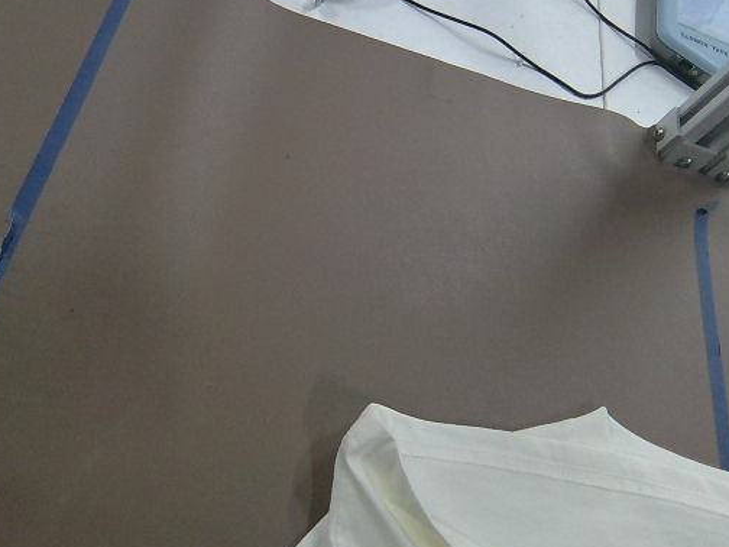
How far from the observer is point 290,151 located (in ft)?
1.258

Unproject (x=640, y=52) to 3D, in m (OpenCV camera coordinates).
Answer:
(0.279, -0.224, 0.698)

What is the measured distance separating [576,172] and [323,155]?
170 millimetres

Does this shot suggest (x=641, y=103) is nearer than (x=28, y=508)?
No

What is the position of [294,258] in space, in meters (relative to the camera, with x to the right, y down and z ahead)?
(-0.037, -0.008, 0.354)

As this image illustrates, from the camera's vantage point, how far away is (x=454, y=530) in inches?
12.06

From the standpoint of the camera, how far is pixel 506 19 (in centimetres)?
66.1

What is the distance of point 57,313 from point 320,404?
0.424ft

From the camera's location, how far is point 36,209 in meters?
0.321

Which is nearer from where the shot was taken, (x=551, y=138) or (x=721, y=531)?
(x=721, y=531)

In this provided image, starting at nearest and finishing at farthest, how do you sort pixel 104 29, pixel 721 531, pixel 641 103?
1. pixel 721 531
2. pixel 104 29
3. pixel 641 103

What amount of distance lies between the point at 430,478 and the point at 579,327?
13.5cm

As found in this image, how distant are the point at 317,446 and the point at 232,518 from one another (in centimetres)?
5.0

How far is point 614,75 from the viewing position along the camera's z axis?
668mm

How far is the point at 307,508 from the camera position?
298mm

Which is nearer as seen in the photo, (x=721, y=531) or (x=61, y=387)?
(x=61, y=387)

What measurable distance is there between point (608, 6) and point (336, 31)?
412 mm

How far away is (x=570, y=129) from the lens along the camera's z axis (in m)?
0.461

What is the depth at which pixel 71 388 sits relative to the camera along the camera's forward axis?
0.950 ft

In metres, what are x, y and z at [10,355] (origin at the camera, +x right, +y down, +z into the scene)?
(-0.155, 0.036, 0.288)

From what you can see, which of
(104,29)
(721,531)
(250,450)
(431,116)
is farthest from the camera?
(431,116)

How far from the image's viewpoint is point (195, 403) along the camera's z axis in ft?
0.996

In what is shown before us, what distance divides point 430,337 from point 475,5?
42.6 cm
